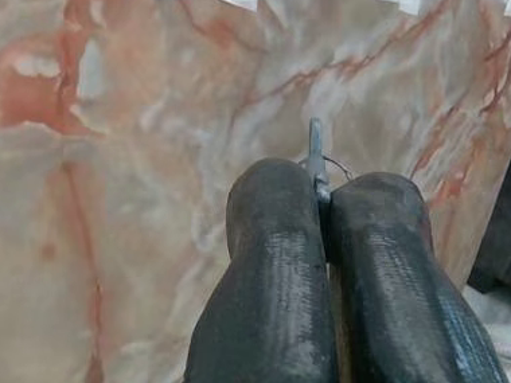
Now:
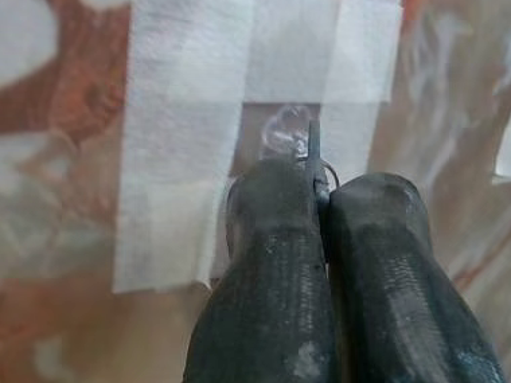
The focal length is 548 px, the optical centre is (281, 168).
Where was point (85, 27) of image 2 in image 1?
out of view
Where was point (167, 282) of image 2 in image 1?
out of view
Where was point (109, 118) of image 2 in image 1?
out of view
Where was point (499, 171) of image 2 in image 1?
out of view
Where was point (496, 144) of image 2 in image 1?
out of view
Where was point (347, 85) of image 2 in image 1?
out of view
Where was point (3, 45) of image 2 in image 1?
out of view
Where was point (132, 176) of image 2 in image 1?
out of view
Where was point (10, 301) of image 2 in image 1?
out of view
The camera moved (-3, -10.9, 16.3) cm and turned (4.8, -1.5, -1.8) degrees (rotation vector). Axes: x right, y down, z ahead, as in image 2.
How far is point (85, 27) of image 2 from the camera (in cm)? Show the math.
Same point in image 1: out of view, so can't triangulate
Depth ~ 11.2 cm
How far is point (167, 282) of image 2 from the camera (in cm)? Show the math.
Same point in image 1: out of view, so can't triangulate
Depth ~ 15.2 cm
